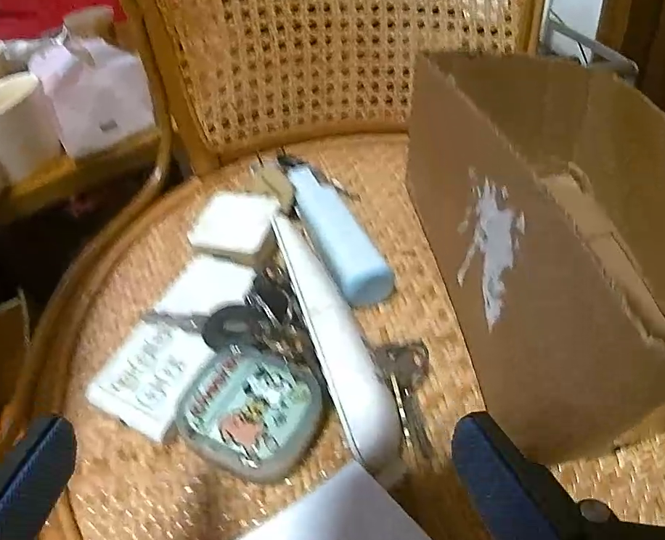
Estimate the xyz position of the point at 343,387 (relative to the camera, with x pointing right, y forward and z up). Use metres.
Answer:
(0.005, 0.169, -0.045)

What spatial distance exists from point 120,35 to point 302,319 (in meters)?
0.527

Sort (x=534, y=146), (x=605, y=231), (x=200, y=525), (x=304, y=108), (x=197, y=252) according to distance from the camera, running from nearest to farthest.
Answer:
(x=200, y=525) < (x=197, y=252) < (x=605, y=231) < (x=534, y=146) < (x=304, y=108)

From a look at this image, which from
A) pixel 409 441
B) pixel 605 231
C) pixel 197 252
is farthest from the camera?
pixel 605 231

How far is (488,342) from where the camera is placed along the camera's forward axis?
0.205 meters

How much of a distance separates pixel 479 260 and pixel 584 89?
197 mm

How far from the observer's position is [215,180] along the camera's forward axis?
0.350 metres

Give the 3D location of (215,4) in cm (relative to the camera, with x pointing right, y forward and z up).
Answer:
(-8.0, 28.5, 20.0)

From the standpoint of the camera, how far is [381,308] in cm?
25.3

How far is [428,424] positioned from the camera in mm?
202

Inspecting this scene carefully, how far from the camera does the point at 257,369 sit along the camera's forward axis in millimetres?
190

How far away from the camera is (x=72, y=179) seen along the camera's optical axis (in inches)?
14.26

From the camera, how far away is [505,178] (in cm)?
17.5

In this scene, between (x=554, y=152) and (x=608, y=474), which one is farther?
(x=554, y=152)

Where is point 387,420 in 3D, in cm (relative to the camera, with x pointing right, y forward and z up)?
(2.2, 16.6, -5.8)

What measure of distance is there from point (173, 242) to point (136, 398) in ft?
0.441

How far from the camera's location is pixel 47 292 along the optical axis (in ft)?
1.560

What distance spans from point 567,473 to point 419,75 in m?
0.232

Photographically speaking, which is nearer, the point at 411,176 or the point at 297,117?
the point at 411,176

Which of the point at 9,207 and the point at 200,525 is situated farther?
the point at 9,207

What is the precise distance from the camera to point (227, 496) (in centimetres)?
17.4

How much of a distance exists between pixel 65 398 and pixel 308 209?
185 mm

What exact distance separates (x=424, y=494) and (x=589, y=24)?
103.7 cm
